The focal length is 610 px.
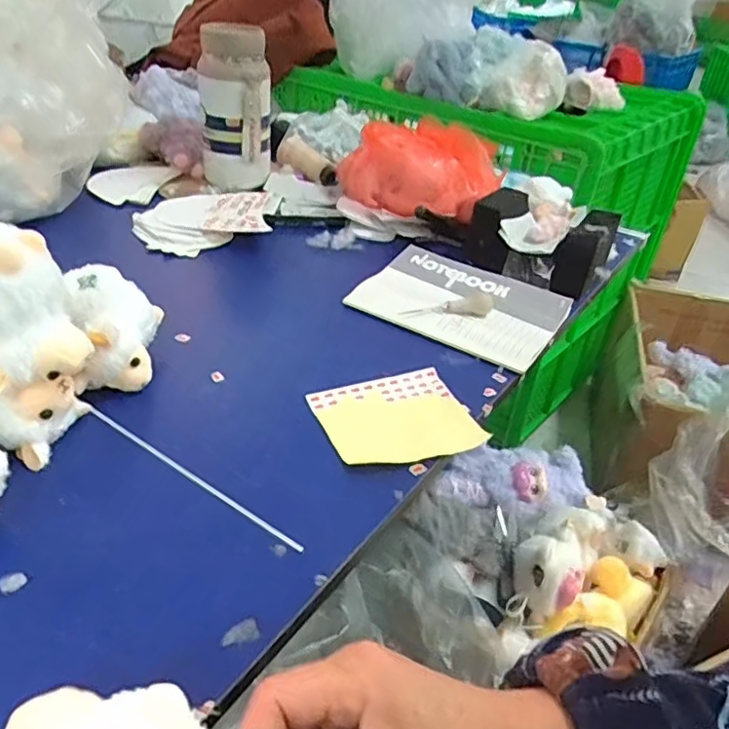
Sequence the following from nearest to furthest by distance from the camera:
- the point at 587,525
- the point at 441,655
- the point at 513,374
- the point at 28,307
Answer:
the point at 28,307 < the point at 513,374 < the point at 441,655 < the point at 587,525

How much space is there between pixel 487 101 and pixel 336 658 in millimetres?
937

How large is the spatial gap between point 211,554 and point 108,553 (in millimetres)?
61

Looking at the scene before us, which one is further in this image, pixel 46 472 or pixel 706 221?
pixel 706 221

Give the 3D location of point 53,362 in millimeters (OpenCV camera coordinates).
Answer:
(-199, -2, 389)

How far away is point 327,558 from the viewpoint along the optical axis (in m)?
0.373

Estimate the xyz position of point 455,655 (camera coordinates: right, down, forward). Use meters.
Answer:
(0.092, 0.294, 0.616)

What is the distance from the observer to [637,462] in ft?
3.321

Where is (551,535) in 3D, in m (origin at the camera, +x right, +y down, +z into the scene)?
(0.214, 0.196, 0.701)

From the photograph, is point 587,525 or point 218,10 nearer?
point 587,525

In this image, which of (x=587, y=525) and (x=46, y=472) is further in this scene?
(x=587, y=525)

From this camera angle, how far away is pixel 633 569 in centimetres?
75.3

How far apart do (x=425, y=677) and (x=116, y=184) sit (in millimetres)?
777

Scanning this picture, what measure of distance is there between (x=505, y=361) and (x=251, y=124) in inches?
18.61

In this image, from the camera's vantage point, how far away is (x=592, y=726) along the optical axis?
25.4cm

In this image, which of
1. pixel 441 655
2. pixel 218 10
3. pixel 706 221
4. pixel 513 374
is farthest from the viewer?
pixel 706 221

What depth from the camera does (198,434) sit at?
0.456 m

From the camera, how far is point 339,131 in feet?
3.128

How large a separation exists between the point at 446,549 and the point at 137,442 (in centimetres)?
41.3

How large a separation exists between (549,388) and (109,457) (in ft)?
3.419

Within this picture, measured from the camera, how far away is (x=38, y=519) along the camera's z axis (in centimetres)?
37.7

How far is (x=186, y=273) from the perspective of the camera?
67.7 centimetres

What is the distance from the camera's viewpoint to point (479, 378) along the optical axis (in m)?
0.548
